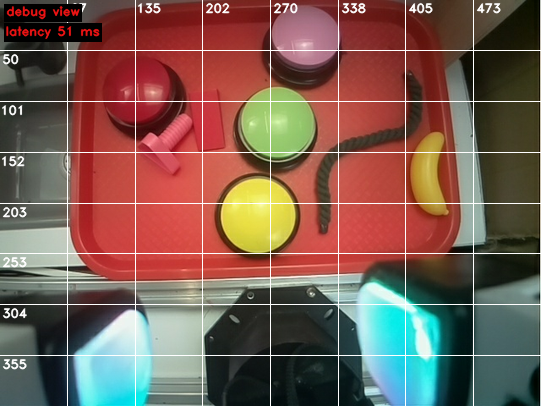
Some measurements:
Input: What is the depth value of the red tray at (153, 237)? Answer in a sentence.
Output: The camera is 29.5 centimetres from the red tray at (153, 237).
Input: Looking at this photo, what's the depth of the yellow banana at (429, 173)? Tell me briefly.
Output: Around 27.8 centimetres.
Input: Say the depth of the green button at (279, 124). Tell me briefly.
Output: 27.2 centimetres from the camera.
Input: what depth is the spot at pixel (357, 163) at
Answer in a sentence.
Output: It's roughly 30.1 centimetres from the lens.
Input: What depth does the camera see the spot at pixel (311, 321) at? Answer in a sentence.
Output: The depth is 25.9 centimetres.
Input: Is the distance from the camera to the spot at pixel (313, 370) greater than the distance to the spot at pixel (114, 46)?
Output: no
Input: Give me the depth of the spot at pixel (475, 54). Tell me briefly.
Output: 30.5 centimetres.
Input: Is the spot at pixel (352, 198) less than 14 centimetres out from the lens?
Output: no
